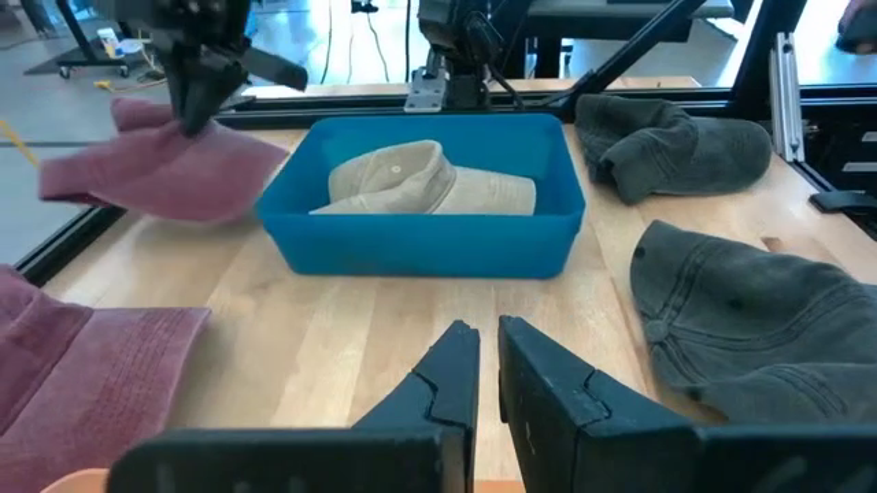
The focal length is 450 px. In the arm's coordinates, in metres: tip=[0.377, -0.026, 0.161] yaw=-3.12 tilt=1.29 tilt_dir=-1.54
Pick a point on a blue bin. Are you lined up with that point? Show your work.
Blue bin: at (476, 245)
Where the gripper would land if it went straight down: below the picture
Gap right in the picture ≈ 0.011 m
Gap up in the picture ≈ 0.195 m
Picture right, in the arm's axes = (cos(yaw), sin(yaw)) = (cos(-3.12), sin(-3.12)) = (-1.000, -0.022)
Picture up, in the arm's axes = (-sin(yaw), cos(yaw)) = (0.022, -1.000)
Move = gap right × picture right + gap up × picture up = 0.011 × (-1.000, -0.022) + 0.195 × (0.022, -1.000) = (-0.007, -0.195) m
New position = tip + move = (0.377, -0.026) + (-0.007, -0.195) = (0.370, -0.221) m
Distance to move = √((-0.007)² + (-0.195)²) = 0.195 m
Lined up (within 0.02 m)? 0.195 ≥ 0.02, so no
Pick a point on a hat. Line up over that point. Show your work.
Hat: at (421, 175)
Where the gripper would land if it went straight down: below the picture
Gap right in the picture ≈ -0.031 m
Gap up in the picture ≈ 0.255 m
Picture right, in the arm's axes = (cos(yaw), sin(yaw)) = (cos(-3.12), sin(-3.12)) = (-1.000, -0.022)
Picture up, in the arm's axes = (-sin(yaw), cos(yaw)) = (0.022, -1.000)
Move = gap right × picture right + gap up × picture up = -0.031 × (-1.000, -0.022) + 0.255 × (0.022, -1.000) = (0.037, -0.254) m
New position = tip + move = (0.377, -0.026) + (0.037, -0.254) = (0.414, -0.280) m
Distance to move = √(0.037² + (-0.254)²) = 0.257 m
Lined up before moving (within 0.02 m)? 0.257 ≥ 0.02, so no
